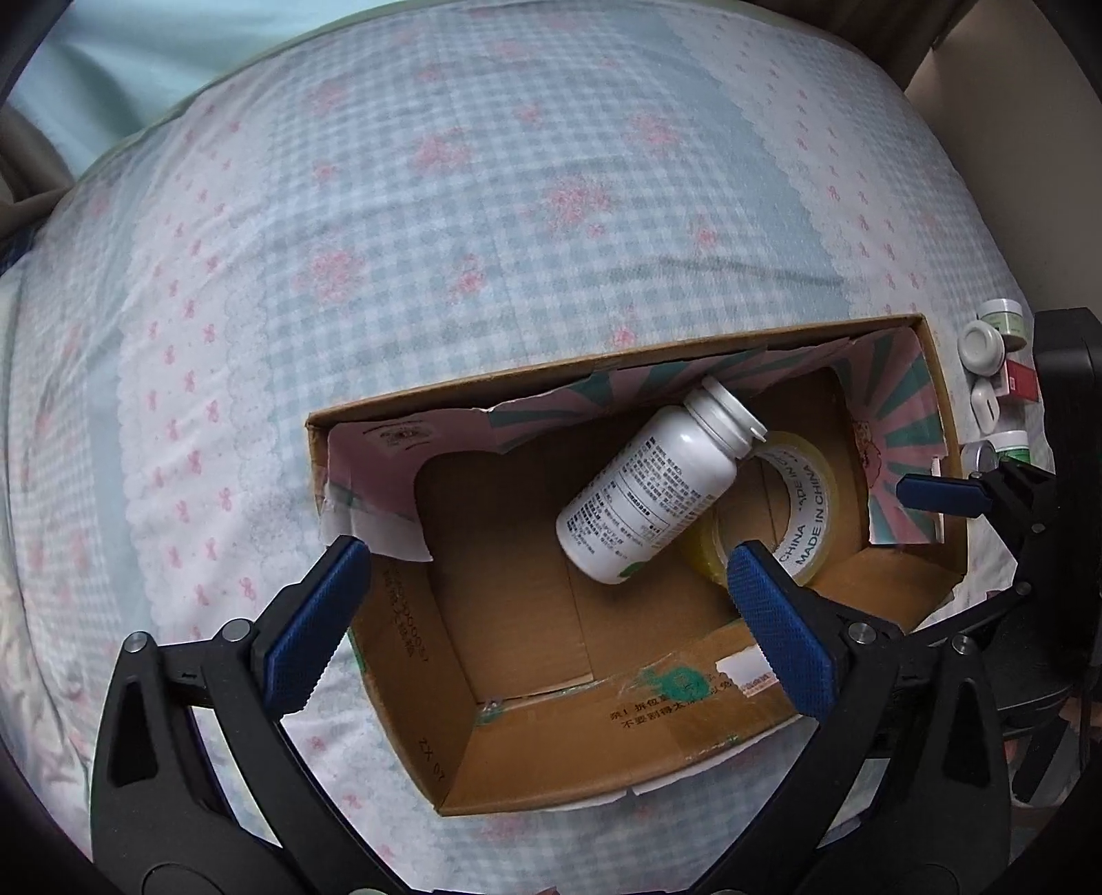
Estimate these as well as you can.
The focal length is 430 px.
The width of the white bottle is 5 centimetres.
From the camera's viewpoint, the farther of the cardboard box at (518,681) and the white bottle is the cardboard box.
